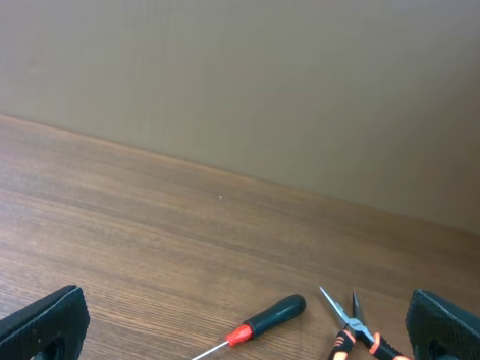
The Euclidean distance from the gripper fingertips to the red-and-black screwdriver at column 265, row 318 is 9.5in.
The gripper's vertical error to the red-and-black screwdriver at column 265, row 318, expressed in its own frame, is 7.0in down.
